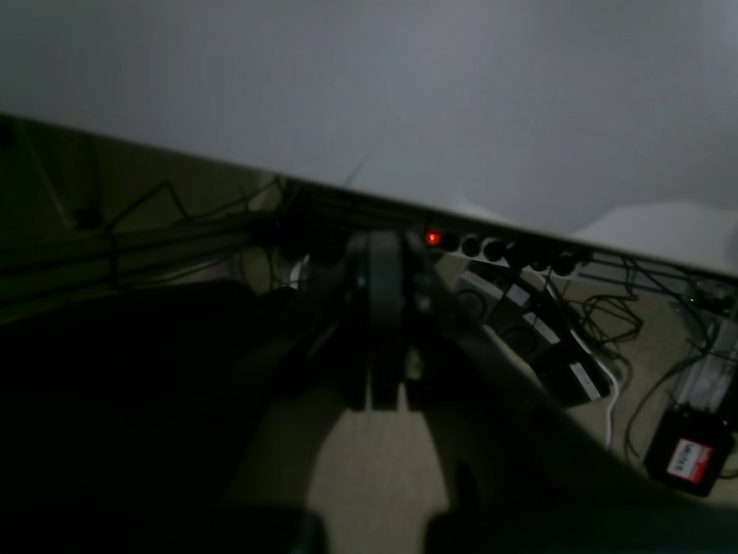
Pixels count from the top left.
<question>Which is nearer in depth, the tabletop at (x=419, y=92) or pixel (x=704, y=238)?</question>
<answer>It's pixel (x=704, y=238).</answer>
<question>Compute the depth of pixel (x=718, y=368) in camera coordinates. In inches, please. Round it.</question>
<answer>Pixel (x=718, y=368) sits about 27 in away.</answer>
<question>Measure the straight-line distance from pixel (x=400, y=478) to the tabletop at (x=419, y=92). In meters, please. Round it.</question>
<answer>~1.06 m</answer>
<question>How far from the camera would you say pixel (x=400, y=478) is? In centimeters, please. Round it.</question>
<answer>The camera is 103 cm from pixel (x=400, y=478).</answer>
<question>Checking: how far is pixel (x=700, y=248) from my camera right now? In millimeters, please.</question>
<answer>Pixel (x=700, y=248) sits about 109 mm away.</answer>
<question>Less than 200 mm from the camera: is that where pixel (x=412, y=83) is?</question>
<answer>yes</answer>
